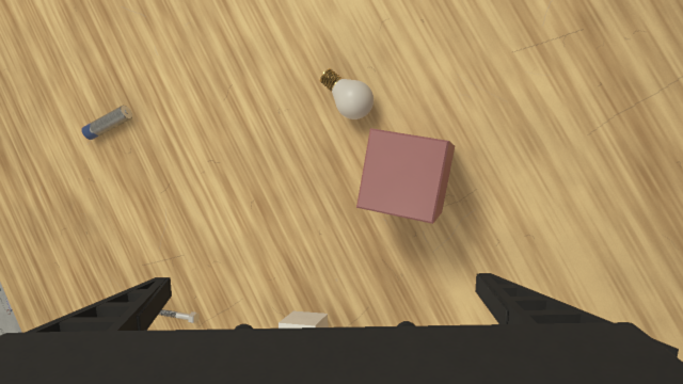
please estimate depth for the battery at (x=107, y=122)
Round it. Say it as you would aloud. forty-three centimetres
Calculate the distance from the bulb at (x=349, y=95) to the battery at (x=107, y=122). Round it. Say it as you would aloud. twenty-four centimetres
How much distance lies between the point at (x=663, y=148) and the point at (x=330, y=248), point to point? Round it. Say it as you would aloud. twenty-five centimetres
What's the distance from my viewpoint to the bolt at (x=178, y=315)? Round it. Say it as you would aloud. forty-two centimetres
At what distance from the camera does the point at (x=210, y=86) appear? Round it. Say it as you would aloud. forty-one centimetres
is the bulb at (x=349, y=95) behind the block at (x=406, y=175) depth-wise yes
